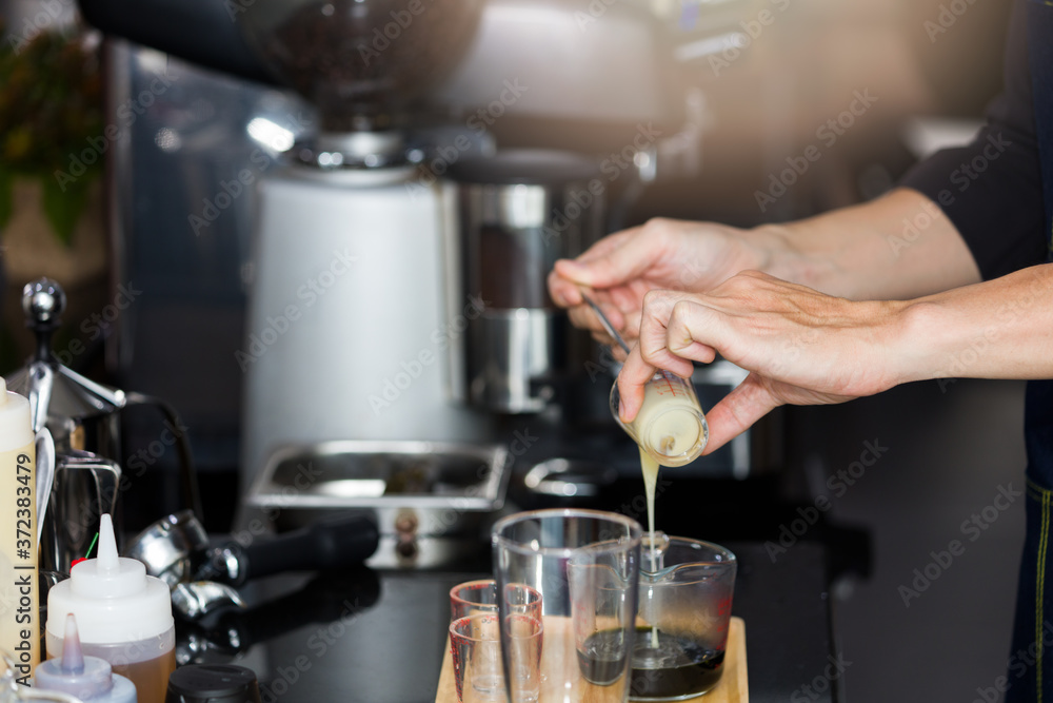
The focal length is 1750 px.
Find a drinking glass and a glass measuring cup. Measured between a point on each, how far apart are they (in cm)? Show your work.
Drinking glass: at (488, 599), depth: about 87.7 cm
Glass measuring cup: at (667, 420), depth: about 91.7 cm
Offset across the image: about 12.8 cm
Depth offset = 91.7 - 87.7 = 4.0 cm
Distance = sqrt(offset across the image^2 + depth offset^2) = sqrt(12.8^2 + 4.0^2) = 13.4 cm
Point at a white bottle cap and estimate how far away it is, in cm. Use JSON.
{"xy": [111, 598], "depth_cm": 79.3}
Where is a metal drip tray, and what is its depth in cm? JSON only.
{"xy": [386, 485], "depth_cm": 122.2}
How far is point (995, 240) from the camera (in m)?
1.085
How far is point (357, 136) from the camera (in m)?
1.325
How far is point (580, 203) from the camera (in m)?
1.270
